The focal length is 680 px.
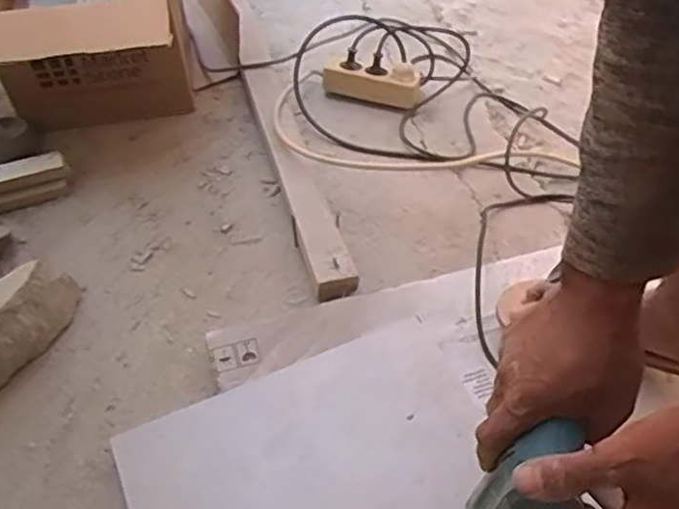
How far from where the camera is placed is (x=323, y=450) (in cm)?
74.8

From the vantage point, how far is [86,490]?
0.738 m

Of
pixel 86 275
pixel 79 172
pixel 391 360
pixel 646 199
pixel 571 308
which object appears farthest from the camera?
pixel 79 172

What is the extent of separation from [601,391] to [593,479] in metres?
0.082

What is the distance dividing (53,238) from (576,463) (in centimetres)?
81.4

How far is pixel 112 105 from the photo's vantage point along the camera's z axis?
42.88 inches

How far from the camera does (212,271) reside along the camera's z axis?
36.41 inches

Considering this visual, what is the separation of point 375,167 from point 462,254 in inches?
7.78

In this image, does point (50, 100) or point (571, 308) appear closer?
point (571, 308)

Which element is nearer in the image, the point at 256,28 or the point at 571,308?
the point at 571,308

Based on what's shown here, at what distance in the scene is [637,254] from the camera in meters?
0.402

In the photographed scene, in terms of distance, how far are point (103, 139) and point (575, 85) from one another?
0.819 m

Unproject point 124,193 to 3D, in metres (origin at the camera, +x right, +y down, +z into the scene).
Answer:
(-0.319, -0.091, 1.011)

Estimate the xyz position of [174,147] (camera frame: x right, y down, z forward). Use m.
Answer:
(-0.262, -0.169, 1.080)

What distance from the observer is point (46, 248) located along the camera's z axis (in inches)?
37.55

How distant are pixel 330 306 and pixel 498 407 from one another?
0.414m

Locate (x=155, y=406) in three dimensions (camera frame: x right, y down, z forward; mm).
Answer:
(-217, 179, 803)

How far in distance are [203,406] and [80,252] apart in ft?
1.056

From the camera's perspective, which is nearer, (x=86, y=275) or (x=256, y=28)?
(x=86, y=275)

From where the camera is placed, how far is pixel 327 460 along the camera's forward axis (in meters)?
0.741

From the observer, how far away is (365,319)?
2.804ft

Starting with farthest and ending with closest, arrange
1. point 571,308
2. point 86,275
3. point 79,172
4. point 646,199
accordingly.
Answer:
1. point 79,172
2. point 86,275
3. point 571,308
4. point 646,199

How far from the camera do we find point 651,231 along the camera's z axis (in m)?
0.398
